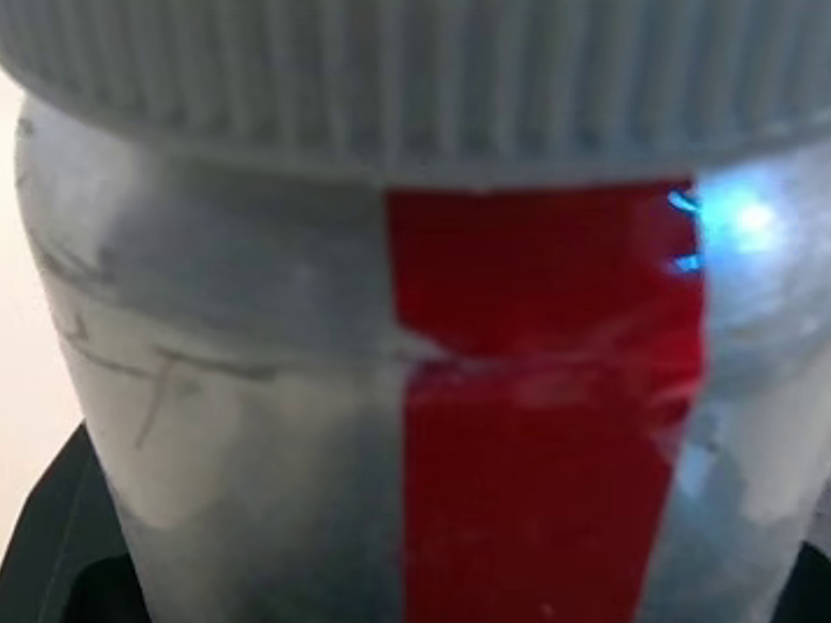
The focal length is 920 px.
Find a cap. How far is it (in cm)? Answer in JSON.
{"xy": [222, 17], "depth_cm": 4.8}
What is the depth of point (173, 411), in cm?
6.2
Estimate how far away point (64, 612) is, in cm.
7.7
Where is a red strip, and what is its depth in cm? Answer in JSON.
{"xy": [561, 297], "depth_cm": 5.3}
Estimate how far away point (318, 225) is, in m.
0.054
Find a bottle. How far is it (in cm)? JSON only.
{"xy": [477, 75], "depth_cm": 4.8}
